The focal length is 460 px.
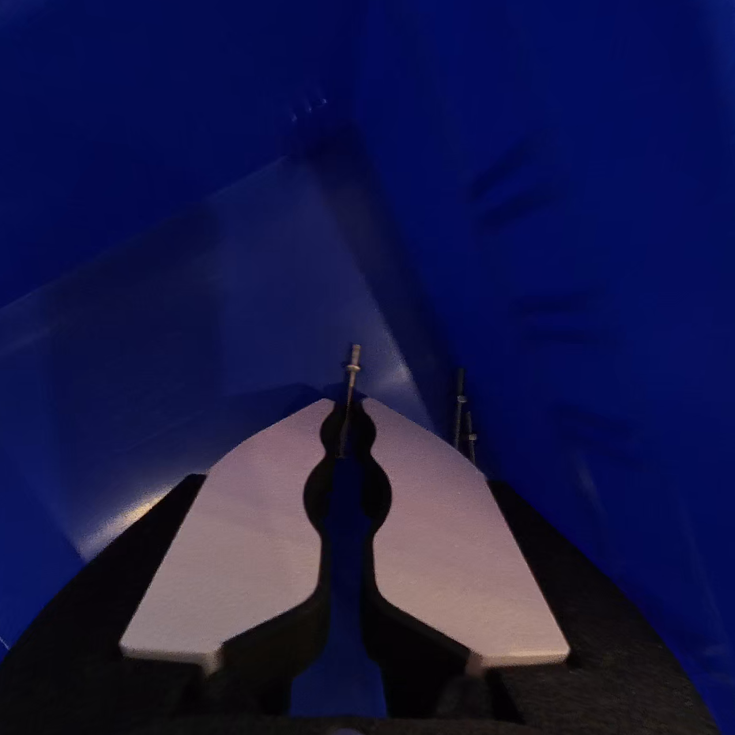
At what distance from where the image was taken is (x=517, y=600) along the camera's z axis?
0.067m

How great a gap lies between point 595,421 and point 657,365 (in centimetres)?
2.2

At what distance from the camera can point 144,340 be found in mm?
140

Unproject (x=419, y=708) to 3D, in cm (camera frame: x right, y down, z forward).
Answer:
(1.8, 11.8, 14.4)

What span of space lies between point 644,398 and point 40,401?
157 millimetres

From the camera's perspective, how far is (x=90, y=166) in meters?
0.096

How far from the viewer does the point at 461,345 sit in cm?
13.5

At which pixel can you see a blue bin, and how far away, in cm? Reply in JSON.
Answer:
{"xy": [98, 179], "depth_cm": 10.1}

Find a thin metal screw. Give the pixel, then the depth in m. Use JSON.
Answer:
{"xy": [349, 388], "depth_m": 0.143}

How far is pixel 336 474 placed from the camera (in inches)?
5.92

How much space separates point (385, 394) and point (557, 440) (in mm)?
58

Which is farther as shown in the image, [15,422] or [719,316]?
[15,422]

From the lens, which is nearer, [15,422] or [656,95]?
[656,95]

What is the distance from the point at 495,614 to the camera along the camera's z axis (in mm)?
65

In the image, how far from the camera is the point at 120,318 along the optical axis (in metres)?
0.139

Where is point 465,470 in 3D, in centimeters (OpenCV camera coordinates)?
(2.1, 2.3, 9.8)

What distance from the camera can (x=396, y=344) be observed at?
0.146 metres

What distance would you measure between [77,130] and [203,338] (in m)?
0.064
